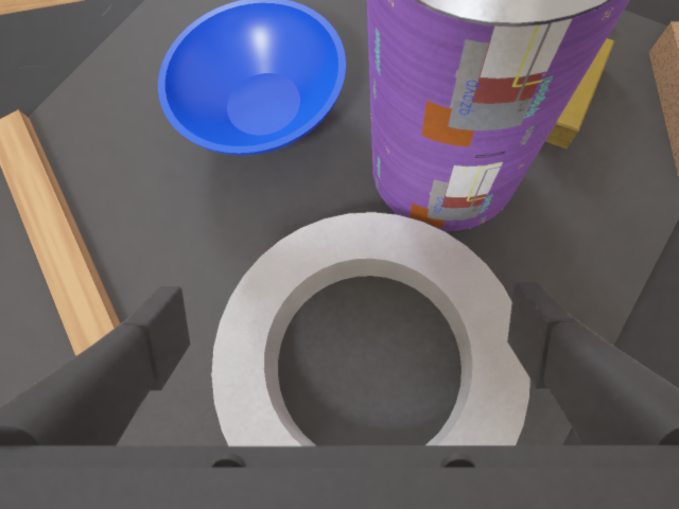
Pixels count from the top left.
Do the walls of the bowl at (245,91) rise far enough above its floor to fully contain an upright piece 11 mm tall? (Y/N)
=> Y
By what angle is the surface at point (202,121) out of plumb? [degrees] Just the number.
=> 46
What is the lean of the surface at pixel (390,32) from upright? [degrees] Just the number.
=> 0
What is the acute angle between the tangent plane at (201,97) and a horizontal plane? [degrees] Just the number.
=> 42
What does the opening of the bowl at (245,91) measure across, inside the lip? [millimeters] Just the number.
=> 81
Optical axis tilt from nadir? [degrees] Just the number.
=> 20
